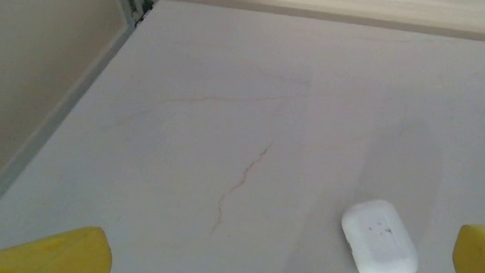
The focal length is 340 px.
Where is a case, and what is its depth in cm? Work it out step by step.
Position in the image: (379, 241)
Opposite edges: (352, 253), (408, 231)
Size in pixels = sqrt((408 - 352)^2 + (253 - 231)^2) = 60 px
Physical size: about 4.5 cm
Depth = focal length * physical size / size in pixels = 340 * 4.5 / 60 = 25.5 cm
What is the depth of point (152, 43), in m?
0.423
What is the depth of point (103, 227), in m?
0.268
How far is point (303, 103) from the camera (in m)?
0.360
